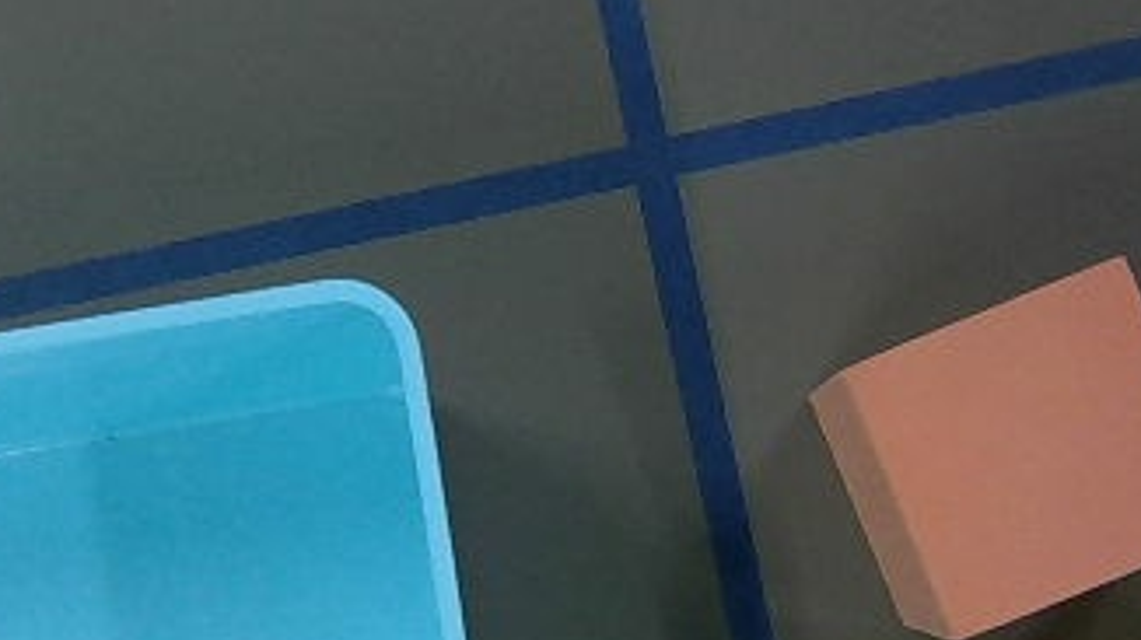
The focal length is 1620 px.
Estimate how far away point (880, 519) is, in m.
0.364
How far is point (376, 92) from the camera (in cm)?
40.7
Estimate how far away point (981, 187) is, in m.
0.397
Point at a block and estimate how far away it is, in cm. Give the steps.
Location: (1020, 456)
Opposite edges: (965, 318), (1079, 593)
Size in the image = sqrt((1079 - 965)^2 + (593 - 318)^2) = 298 px
True size ≈ 6.1 cm
Depth = focal length * true size / size in the image = 1620 * 6.1 / 298 = 33.2 cm
